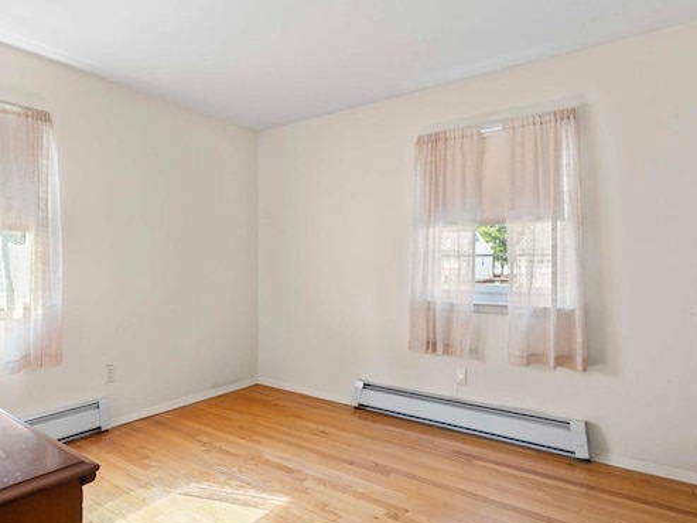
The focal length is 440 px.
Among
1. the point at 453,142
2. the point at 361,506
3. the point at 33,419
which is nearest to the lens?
the point at 361,506

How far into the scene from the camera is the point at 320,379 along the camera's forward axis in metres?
3.94

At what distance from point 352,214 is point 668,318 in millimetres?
2235

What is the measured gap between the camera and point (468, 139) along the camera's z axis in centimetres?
316

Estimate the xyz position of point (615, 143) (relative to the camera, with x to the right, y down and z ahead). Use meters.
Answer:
(1.58, -0.70, 2.76)

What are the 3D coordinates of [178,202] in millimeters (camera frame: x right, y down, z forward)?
(-1419, -489, 3571)

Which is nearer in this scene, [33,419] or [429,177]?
[33,419]

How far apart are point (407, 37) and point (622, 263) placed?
184 centimetres

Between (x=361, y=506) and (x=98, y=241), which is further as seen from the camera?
(x=98, y=241)

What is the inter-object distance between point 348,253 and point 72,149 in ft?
7.21

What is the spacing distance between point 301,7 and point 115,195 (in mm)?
1876

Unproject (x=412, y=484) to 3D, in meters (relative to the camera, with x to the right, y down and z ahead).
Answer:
(0.34, 1.21, 2.39)

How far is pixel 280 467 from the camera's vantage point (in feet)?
8.35

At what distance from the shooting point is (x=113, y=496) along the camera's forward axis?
2.13 m

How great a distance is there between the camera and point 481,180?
3152 mm

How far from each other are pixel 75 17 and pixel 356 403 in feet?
10.5

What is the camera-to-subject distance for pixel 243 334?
13.8ft

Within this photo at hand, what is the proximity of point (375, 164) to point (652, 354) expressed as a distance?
2.26 metres

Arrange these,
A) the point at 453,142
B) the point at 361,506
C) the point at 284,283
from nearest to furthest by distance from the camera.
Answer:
1. the point at 361,506
2. the point at 453,142
3. the point at 284,283

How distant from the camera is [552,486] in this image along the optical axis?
241 cm

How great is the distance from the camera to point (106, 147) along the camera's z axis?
3.05 m

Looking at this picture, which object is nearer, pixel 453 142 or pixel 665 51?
pixel 665 51

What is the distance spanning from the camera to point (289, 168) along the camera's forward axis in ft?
13.7
